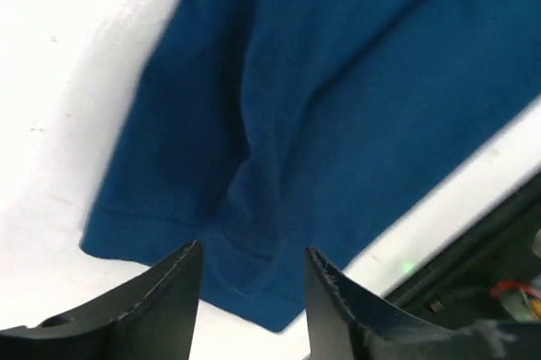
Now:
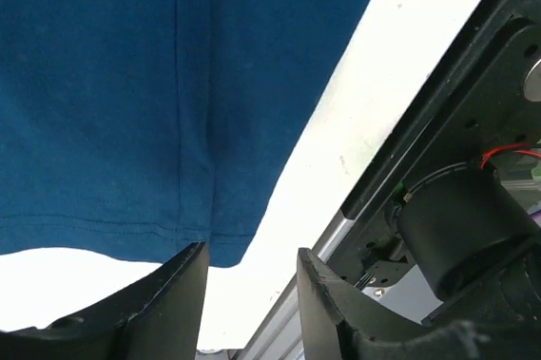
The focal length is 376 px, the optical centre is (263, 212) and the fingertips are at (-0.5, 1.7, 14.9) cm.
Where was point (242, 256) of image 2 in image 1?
[286, 326]
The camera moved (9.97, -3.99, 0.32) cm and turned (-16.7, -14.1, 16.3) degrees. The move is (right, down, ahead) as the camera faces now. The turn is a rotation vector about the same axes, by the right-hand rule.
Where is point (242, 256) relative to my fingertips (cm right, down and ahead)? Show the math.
Same point in image 1: (286, 326)
Lens distortion: small
With the camera's turn undone = (286, 326) rotated by (16.7, 14.1, -16.3) degrees = (395, 193)
Disparity in x = 395 − 242 = 153 px
Pixels from centre = 395 − 263 = 132 px
Depth = (focal length × move right − pixels from centre × move ahead) / disparity = (376 × 9.97 − 132 × 0.32) / 153 = (3748.72 − 42.24) / 153 = 3706.48 / 153 = 24.2 cm
Right of the camera = (x − centre x) × depth / focal length = (242 − 263) × 24.2 / 376 = -1.4 cm
Down from the camera = (y − centre y) × depth / focal length = (256 − 212) × 24.2 / 376 = 2.8 cm
From the fingertips = (right, down, depth) − fingertips = (-1.4, 2.8, 24.2) − (-0.5, 1.7, 14.9) = (-0.9, 1.1, 9.3) cm
If I closed now, would that point be between the fingertips? no
